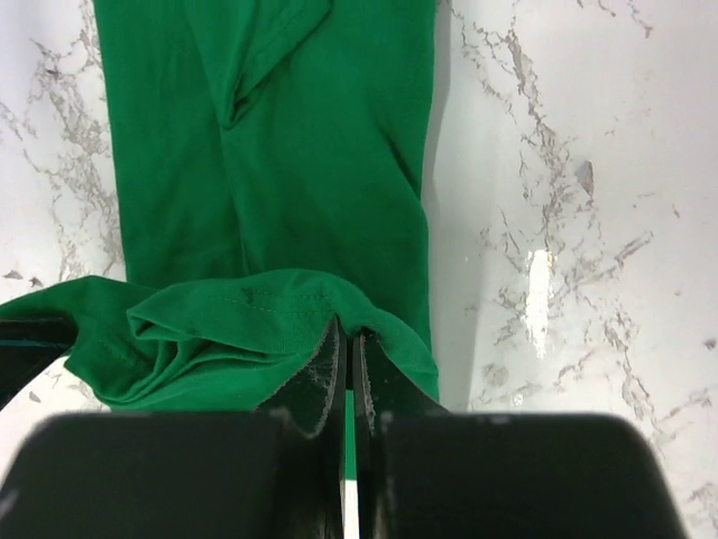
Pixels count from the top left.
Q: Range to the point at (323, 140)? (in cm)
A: 21.2 cm
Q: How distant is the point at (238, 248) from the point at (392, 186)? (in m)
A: 0.092 m
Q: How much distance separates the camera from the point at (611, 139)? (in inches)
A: 7.6 in
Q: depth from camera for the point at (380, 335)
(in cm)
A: 13.8 cm
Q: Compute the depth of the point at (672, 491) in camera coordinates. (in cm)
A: 21.7 cm
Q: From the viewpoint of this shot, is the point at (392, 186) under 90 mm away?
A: No
